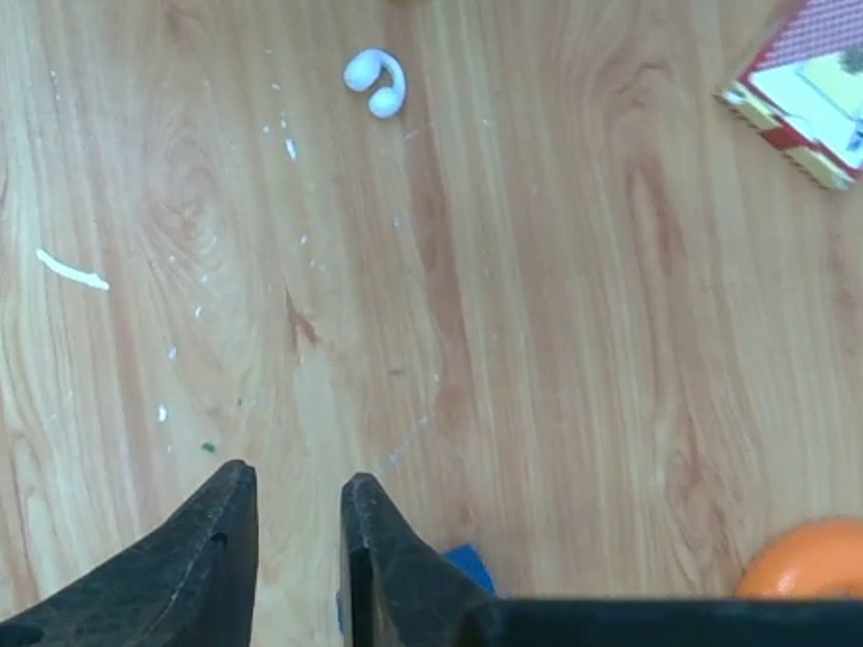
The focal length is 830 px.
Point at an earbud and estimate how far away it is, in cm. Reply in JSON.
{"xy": [363, 70], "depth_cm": 33.9}
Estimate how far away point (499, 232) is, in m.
0.36
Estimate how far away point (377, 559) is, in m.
0.10
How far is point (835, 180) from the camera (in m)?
0.34
